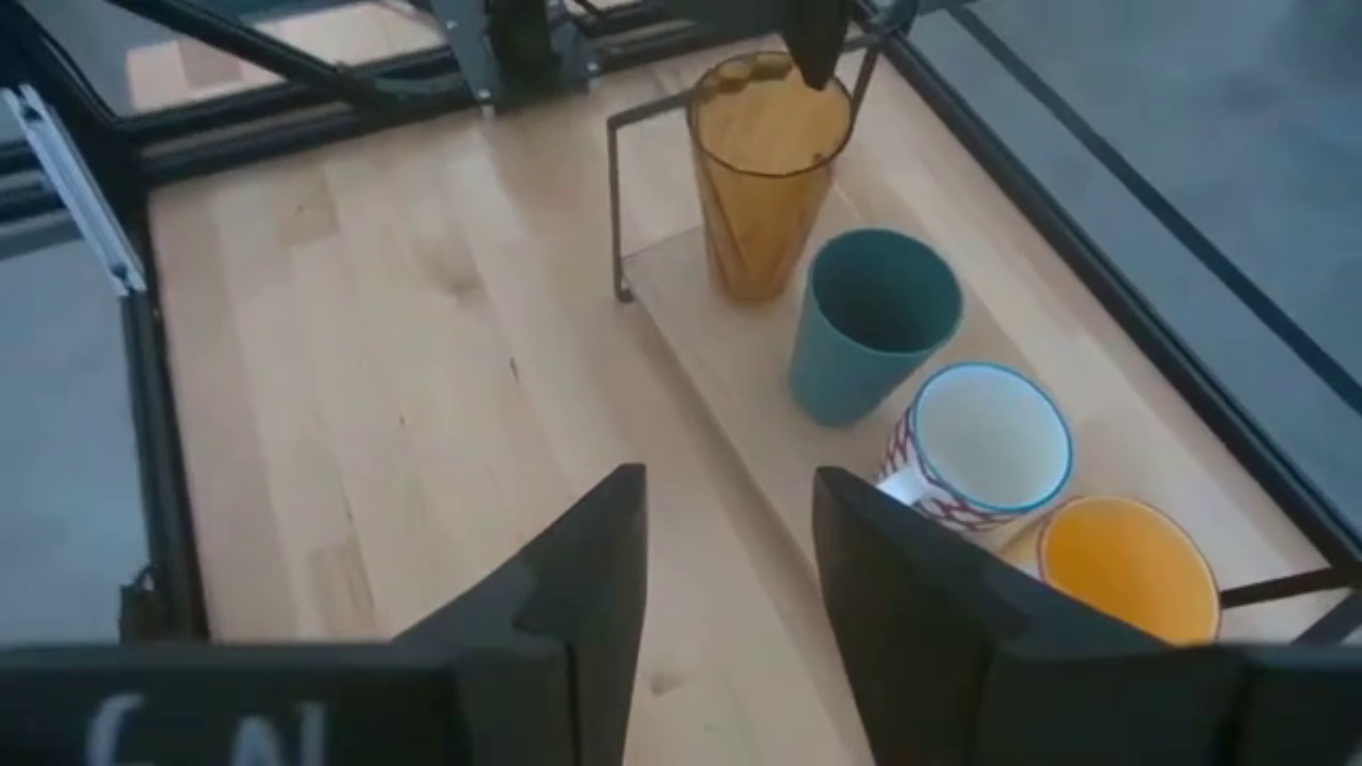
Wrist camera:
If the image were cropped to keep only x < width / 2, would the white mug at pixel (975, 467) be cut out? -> yes
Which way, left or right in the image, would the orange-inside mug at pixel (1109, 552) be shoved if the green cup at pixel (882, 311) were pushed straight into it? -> right
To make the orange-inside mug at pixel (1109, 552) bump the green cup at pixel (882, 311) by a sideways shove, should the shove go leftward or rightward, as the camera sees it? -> leftward
